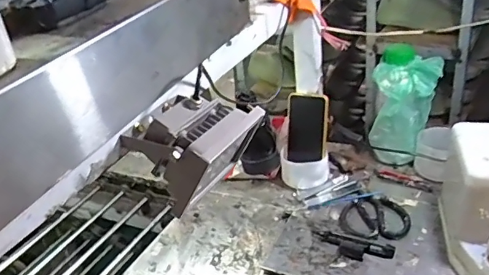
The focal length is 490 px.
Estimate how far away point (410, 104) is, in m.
0.856
